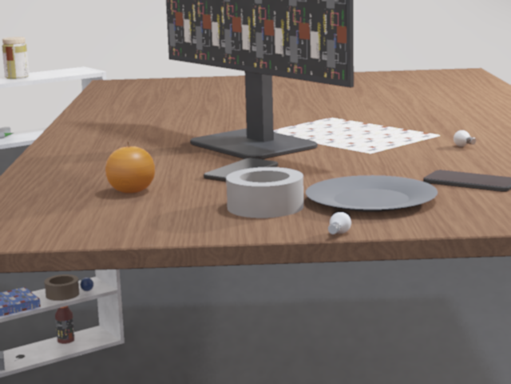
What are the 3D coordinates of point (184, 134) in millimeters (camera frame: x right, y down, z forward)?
(-146, -118, 2064)

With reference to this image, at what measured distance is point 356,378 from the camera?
287.3cm

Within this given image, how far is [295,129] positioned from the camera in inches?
82.09

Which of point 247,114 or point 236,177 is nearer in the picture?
point 236,177

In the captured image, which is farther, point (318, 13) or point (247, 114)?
point (247, 114)

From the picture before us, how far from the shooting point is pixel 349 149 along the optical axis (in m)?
1.885

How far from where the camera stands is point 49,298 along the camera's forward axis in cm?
304.5

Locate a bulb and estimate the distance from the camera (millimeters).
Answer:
[463,138], 1860 millimeters

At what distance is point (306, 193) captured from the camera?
1.526 meters

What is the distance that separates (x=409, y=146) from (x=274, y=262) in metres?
0.641

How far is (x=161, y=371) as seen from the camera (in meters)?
2.953

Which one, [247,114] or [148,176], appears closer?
[148,176]

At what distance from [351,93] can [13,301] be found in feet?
3.960

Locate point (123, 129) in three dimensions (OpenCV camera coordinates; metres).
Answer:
(-0.284, -0.135, 2.141)

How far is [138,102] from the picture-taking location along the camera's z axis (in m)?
2.464

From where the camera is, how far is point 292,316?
3.340 metres

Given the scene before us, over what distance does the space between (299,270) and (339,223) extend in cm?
245.1

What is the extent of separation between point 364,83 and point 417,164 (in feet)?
3.069
